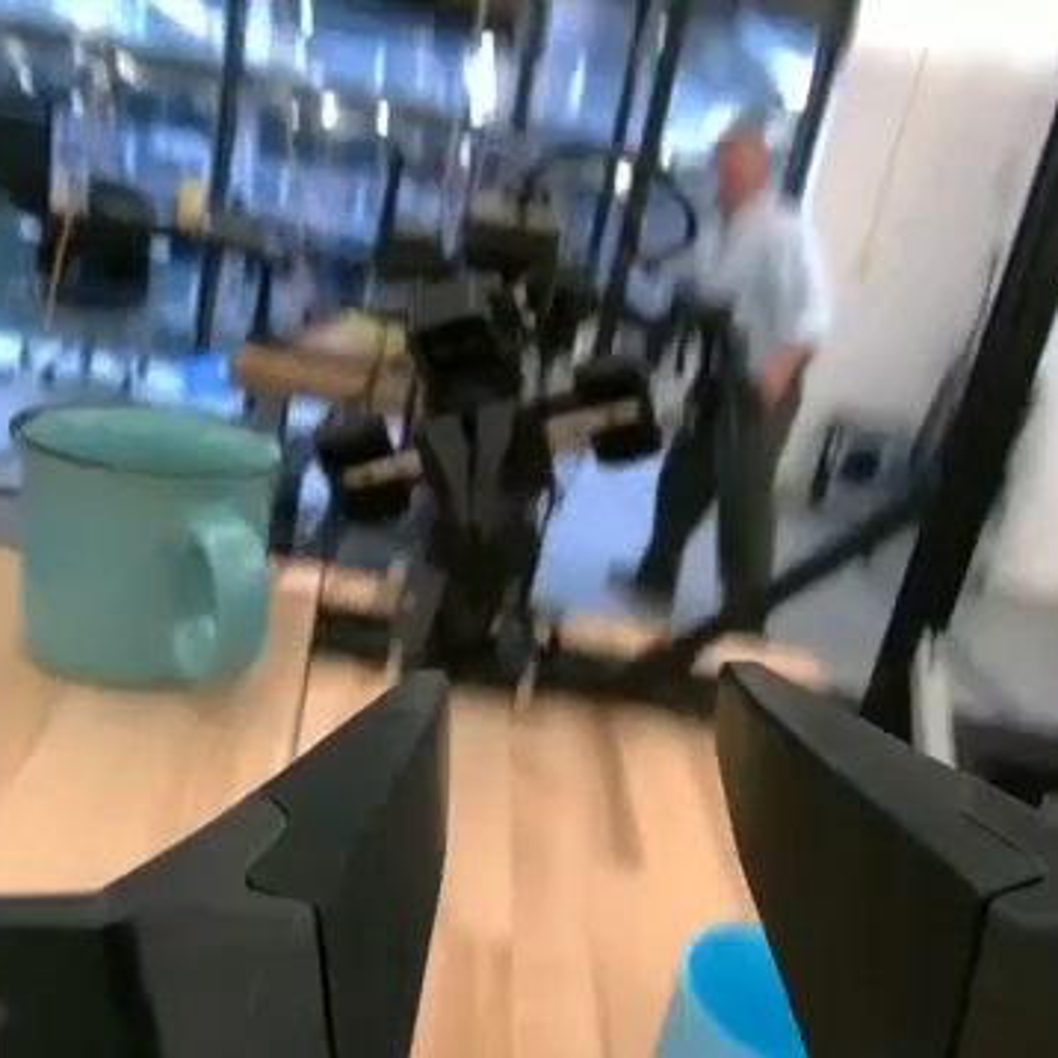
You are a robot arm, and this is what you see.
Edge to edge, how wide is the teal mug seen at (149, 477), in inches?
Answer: roughly 3.8 inches
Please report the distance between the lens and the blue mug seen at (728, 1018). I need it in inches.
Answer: roughly 15.8 inches
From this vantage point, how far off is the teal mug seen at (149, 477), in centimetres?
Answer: roughly 36.6 centimetres
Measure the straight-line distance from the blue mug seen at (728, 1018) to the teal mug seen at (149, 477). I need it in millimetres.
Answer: roughly 325 millimetres
